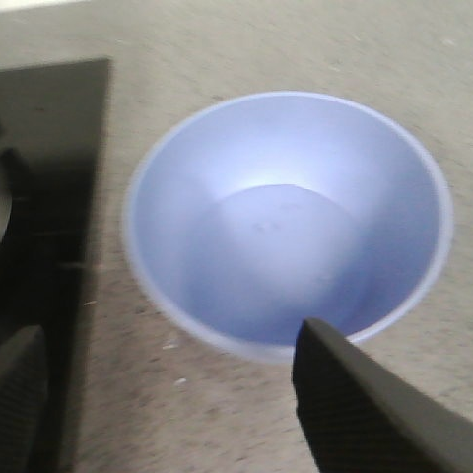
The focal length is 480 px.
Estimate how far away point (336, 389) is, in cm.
9.1
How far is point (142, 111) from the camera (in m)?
0.389
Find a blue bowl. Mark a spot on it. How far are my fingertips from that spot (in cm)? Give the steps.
Where the fingertips would meet: at (177, 357), depth: about 11.7 cm
Blue bowl: at (285, 207), depth: about 30.9 cm
Ahead = object depth - fingertip depth = 30.9 - 11.7 = 19.2 cm
Right of the fingertips: about 7.0 cm
Down from the fingertips: about -4.4 cm
Straight-line distance = sqrt(ahead^2 + right^2 + down^2) = sqrt(19.2^2 + 7.0^2 + (-4.4)^2) = 20.9 cm
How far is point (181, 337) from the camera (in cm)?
28.0
